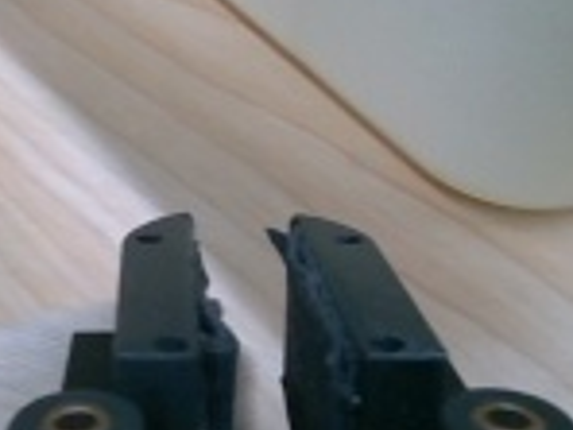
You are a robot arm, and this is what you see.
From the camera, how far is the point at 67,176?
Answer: 0.148m
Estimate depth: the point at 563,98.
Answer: 0.123m
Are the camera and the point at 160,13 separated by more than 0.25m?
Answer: no
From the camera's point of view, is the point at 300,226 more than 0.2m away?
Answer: no
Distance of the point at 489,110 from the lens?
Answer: 0.133m
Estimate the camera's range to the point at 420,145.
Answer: 0.149m
